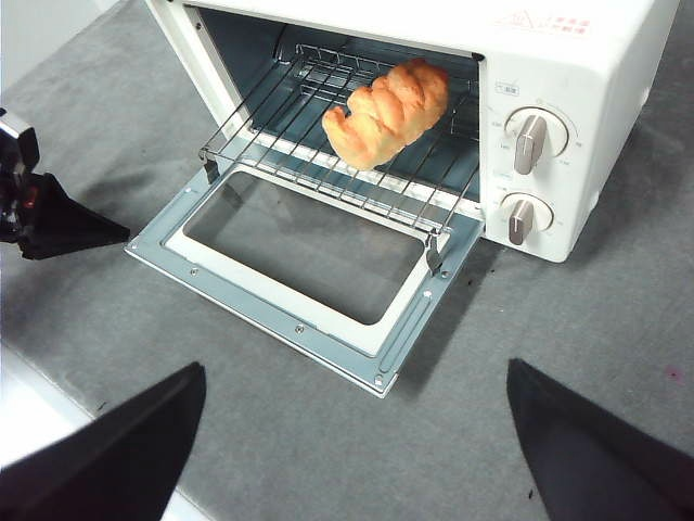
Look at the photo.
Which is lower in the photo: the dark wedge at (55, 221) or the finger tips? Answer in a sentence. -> The finger tips are lower in the photo.
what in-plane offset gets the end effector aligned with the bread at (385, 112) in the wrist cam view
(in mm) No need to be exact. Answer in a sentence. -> Getting the TCP in line with the bread at (385, 112) takes 23 mm to the right and 41 mm up.
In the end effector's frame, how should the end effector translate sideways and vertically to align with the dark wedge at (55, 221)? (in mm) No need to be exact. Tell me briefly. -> Shift 283 mm to the left and 63 mm down.
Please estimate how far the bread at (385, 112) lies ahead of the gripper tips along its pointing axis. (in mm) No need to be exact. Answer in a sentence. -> The forward offset of the bread at (385, 112) from the gripper's fingertips along the approach axis is 290 mm.
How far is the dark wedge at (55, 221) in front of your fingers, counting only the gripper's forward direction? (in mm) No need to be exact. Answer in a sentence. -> Moving straight along its axis, the tool tip reaches the level of the dark wedge at (55, 221) after 341 mm.
